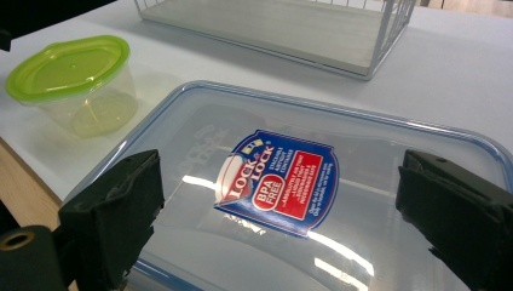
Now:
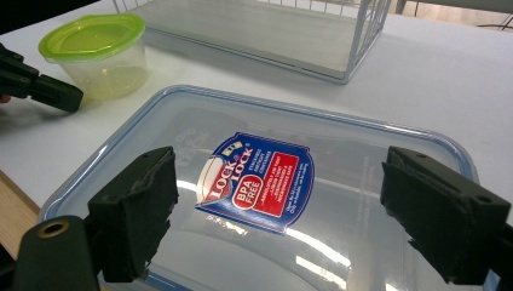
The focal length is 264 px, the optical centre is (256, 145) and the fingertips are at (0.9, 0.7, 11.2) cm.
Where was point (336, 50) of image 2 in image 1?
[360, 45]
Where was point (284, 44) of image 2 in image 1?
[305, 39]
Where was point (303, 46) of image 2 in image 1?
[324, 41]
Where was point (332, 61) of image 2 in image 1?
[354, 56]
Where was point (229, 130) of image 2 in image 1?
[249, 127]
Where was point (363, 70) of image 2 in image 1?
[388, 66]
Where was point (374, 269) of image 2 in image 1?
[400, 276]
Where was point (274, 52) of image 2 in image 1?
[293, 48]
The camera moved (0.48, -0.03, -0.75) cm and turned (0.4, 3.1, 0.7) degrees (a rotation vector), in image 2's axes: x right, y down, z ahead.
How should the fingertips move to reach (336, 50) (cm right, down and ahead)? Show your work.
Match in image 1: (360, 45)
Lens distortion: small
Without the rotation = (360, 45) rotated by (-0.4, -3.1, -0.7) degrees = (342, 48)
Parallax in x = 342 − 336 = 6 px, too small to triangulate
Estimated depth ≈ 32.8 cm
Right of the camera ≈ 10.1 cm
Down from the camera ≈ -11.8 cm
From the fingertips = (right, down, depth) − fingertips = (10.1, -11.8, 32.8) − (0.9, 0.7, 11.2) = (9.2, -12.5, 21.6) cm
Would closing now pinch that exact spot? no
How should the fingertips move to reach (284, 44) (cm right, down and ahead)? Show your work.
Match in image 1: (305, 39)
Lens distortion: small
Without the rotation = (305, 39) rotated by (-0.4, -3.1, -0.7) degrees = (289, 42)
Parallax in x = 289 − 284 = 5 px, too small to triangulate
Estimated depth ≈ 34.2 cm
Right of the camera ≈ 3.8 cm
Down from the camera ≈ -13.1 cm
From the fingertips = (right, down, depth) − fingertips = (3.8, -13.1, 34.2) − (0.9, 0.7, 11.2) = (2.9, -13.8, 23.0) cm
Would closing now pinch that exact spot? no
